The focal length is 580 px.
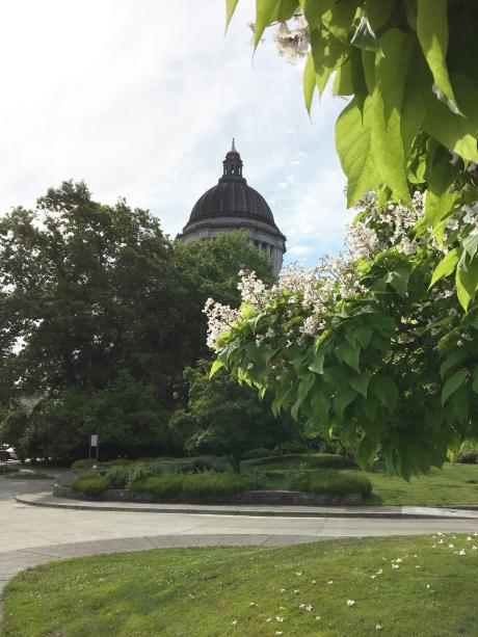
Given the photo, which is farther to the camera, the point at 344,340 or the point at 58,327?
the point at 58,327

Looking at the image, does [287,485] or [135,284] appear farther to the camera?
[135,284]

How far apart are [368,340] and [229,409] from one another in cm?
2253

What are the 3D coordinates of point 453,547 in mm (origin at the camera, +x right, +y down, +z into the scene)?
(3570, 3804, 9586)

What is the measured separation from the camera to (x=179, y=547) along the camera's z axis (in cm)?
1290

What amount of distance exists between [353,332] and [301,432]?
26073 millimetres

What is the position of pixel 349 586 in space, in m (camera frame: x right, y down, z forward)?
(1.41, 3.42, 7.35)

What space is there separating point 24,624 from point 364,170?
7877 millimetres

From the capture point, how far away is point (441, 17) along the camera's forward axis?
0.94m

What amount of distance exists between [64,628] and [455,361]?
19.8 ft

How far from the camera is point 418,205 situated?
445cm

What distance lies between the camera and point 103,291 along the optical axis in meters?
42.4

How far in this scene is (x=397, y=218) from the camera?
4.87 m

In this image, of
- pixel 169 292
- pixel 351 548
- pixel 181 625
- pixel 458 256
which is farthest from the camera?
pixel 169 292

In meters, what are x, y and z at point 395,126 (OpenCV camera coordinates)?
(0.31, -0.38, 1.14)

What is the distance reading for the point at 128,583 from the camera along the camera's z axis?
8711 mm

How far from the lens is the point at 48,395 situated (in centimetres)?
4575

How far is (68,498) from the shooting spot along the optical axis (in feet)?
84.5

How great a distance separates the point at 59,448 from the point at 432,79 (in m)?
43.8

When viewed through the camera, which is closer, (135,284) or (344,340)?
(344,340)

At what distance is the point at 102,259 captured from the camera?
145ft

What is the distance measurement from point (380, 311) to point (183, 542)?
36.4ft

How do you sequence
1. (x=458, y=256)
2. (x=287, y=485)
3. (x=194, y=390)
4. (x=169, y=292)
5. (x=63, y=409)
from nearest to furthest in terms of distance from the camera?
(x=458, y=256) → (x=287, y=485) → (x=194, y=390) → (x=63, y=409) → (x=169, y=292)
